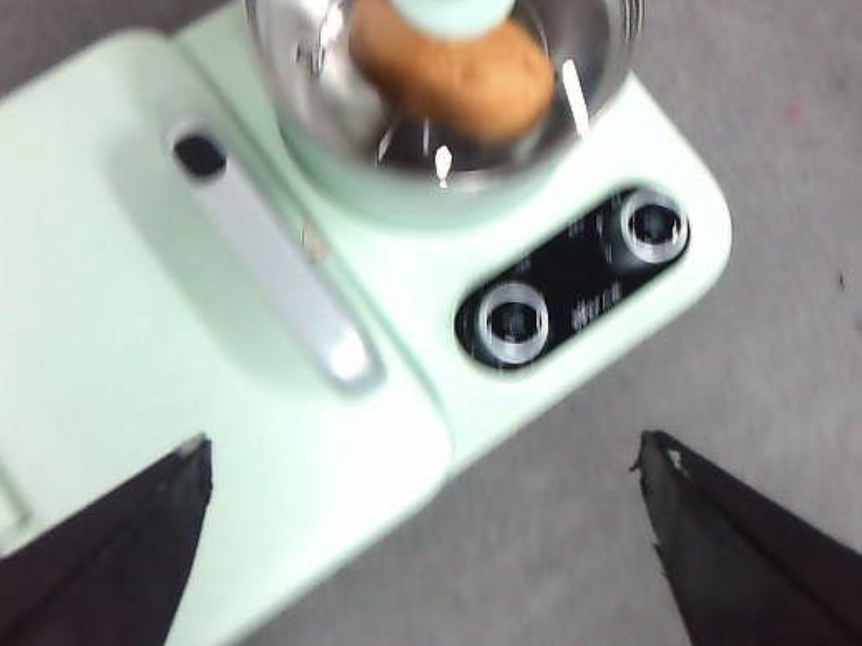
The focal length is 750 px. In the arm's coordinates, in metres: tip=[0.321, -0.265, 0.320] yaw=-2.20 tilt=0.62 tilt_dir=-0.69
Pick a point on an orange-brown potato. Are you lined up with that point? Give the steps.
Orange-brown potato: at (465, 77)
Spot straight below the gripper: (411, 470)
Error right in the image ≈ 0.021 m
Error up in the image ≈ 0.151 m
Image right, in the arm's axes = (cos(yaw), sin(yaw)) = (cos(-2.20), sin(-2.20)) = (-0.589, -0.808)
Image up, in the arm's axes = (-sin(yaw), cos(yaw)) = (0.808, -0.589)
Move = error right × image right + error up × image up = 0.021 × (-0.589, -0.808) + 0.151 × (0.808, -0.589) = (0.110, -0.106) m
New position = tip + move = (0.321, -0.265) + (0.110, -0.106) = (0.431, -0.371) m
Length of the move = √(0.110² + (-0.106)²) = 0.153 m
Lined up (within 0.02 m)? 0.153 ≥ 0.02, so no
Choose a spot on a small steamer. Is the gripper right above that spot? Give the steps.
Small steamer: at (384, 178)
Spot straight below the gripper: (411, 470)
Error right in the image ≈ -0.012 m
Error up in the image ≈ 0.108 m
Image right, in the arm's axes = (cos(yaw), sin(yaw)) = (cos(-2.20), sin(-2.20)) = (-0.589, -0.808)
Image up, in the arm's axes = (-sin(yaw), cos(yaw)) = (0.808, -0.589)
Move = error right × image right + error up × image up = -0.012 × (-0.589, -0.808) + 0.108 × (0.808, -0.589) = (0.094, -0.054) m
New position = tip + move = (0.321, -0.265) + (0.094, -0.054) = (0.415, -0.319) m
Length of the move = √(0.094² + (-0.054)²) = 0.108 m
Lined up (within 0.02 m)? 0.108 ≥ 0.02, so no
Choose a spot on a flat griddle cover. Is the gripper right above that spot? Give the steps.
Flat griddle cover: at (35, 311)
Spot straight below the gripper: (411, 470)
Error right in the image ≈ -0.160 m
Error up in the image ≈ 0.068 m
Image right, in the arm's axes = (cos(yaw), sin(yaw)) = (cos(-2.20), sin(-2.20)) = (-0.589, -0.808)
Image up, in the arm's axes = (-sin(yaw), cos(yaw)) = (0.808, -0.589)
Move = error right × image right + error up × image up = -0.160 × (-0.589, -0.808) + 0.068 × (0.808, -0.589) = (0.149, 0.089) m
New position = tip + move = (0.321, -0.265) + (0.149, 0.089) = (0.470, -0.176) m
Length of the move = √(0.149² + 0.089²) = 0.174 m
Lined up (within 0.02 m)? 0.174 ≥ 0.02, so no
